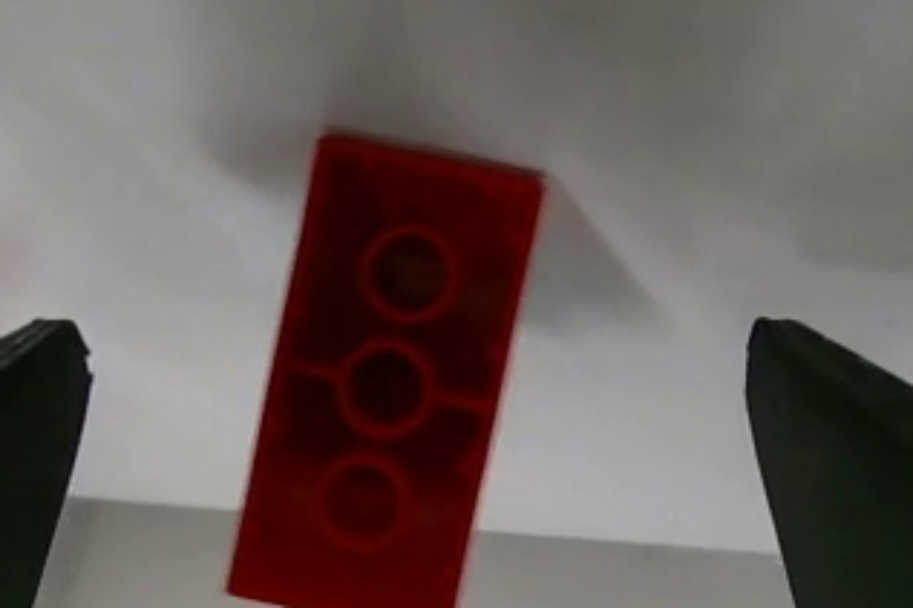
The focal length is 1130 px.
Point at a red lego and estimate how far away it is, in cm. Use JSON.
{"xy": [407, 275], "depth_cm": 15.2}
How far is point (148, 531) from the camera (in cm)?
59.6
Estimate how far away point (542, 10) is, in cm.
11.9
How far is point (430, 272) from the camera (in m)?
0.152
